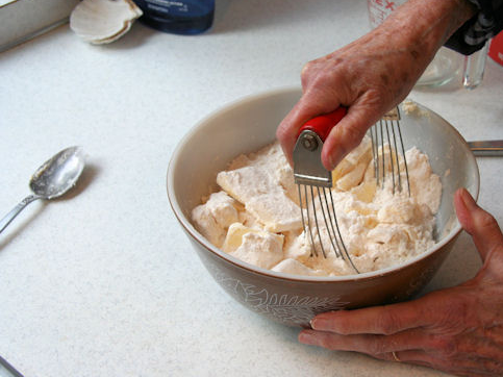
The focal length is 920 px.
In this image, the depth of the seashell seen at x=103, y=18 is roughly 113 cm.
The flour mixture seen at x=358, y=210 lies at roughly 82 cm from the camera.
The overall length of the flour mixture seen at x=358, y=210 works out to 21 cm.
